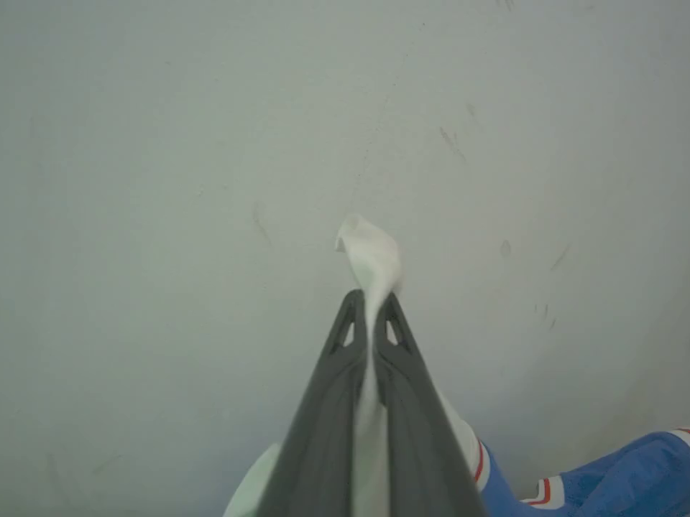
<question>Depth reading at the spot at (142, 179)? No need to be exact. Spell it out.</question>
<answer>Two hundred thirty-seven millimetres</answer>
<question>Tell me the distance between the camera and the spot at (550, 25). No need to be exact. Spell it out.</question>
<answer>Two hundred thirty-three millimetres</answer>
<question>Find the distance between the spot at (213, 347) and the camera. No need to be exact. Spell it out.</question>
<answer>Two hundred ninety-one millimetres</answer>
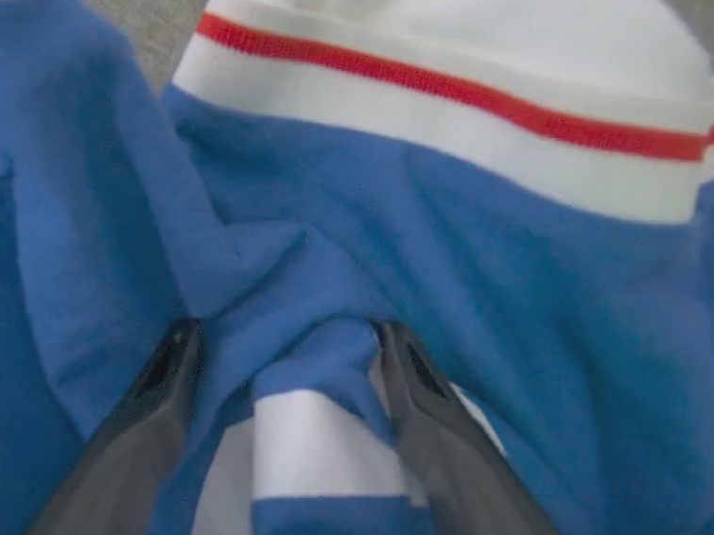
<question>Depth reading at the spot at (351, 14)? No need to be exact. Spell it out.</question>
<answer>Ninety-two millimetres</answer>
<question>Tell me the distance between the camera and the spot at (343, 37). No need to be exact. Spell it out.</question>
<answer>Ninety-two millimetres</answer>
<question>Find the distance between the spot at (359, 309) and the camera. No need to be exact. Spell it out.</question>
<answer>One hundred millimetres</answer>
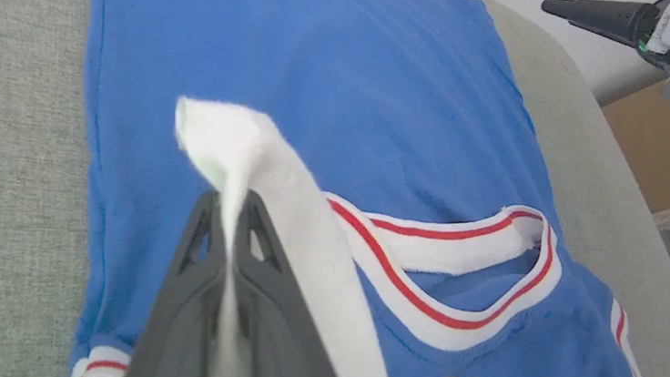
<question>Depth reading at the spot at (153, 344)? No need to be exact. Spell it out.</question>
<answer>Sixty-five millimetres</answer>
<question>Tell me the distance between the camera and the spot at (316, 30). No need to be exact. Spell it out.</question>
<answer>Two hundred sixty-six millimetres</answer>
<question>Find the distance between the spot at (459, 353) and the camera. No need to be exact. Spell it out.</question>
<answer>Two hundred twenty-one millimetres</answer>
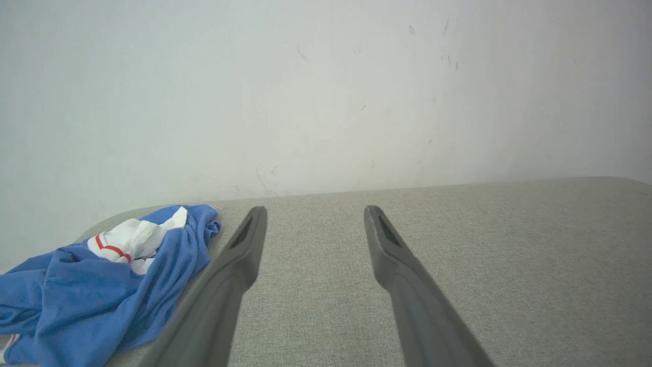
<question>Depth reading at the spot at (560, 202)? No need to be exact. Spell it out.</question>
<answer>Three hundred ninety-two millimetres</answer>
<question>Tell me the distance between the camera and the spot at (74, 61). No need to be exact. Spell it out.</question>
<answer>Four hundred forty-six millimetres</answer>
<question>Find the distance between the spot at (487, 94) and the camera. No need to be exact. Spell it out.</question>
<answer>Five hundred seventeen millimetres</answer>
